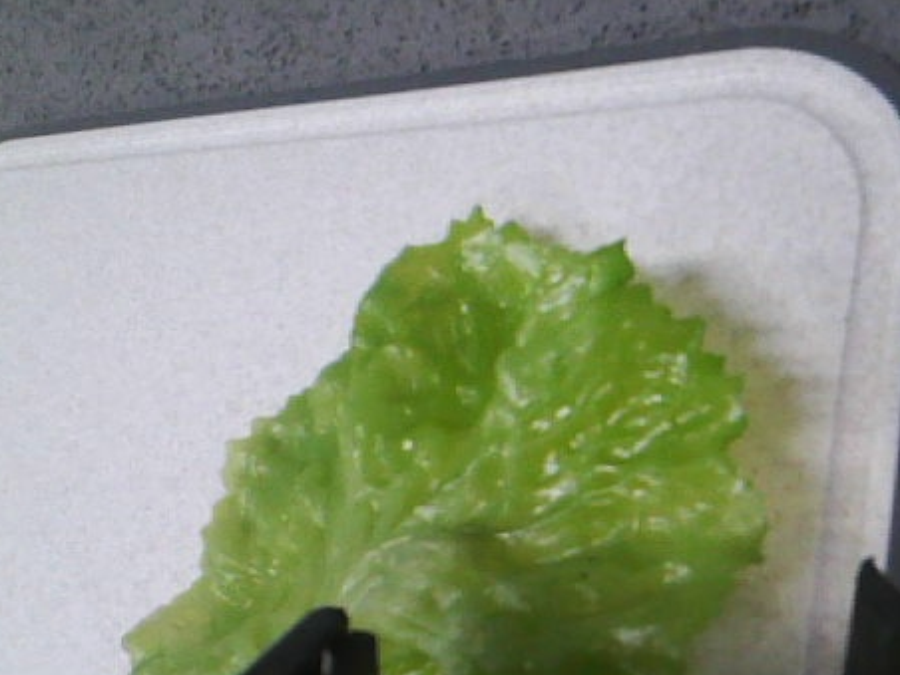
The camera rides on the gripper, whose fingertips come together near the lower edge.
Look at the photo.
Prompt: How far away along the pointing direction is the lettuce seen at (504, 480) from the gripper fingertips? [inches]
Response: Approx. 1.6 inches.

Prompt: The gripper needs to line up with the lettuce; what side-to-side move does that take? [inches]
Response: 0.6 inches to the left, approximately.

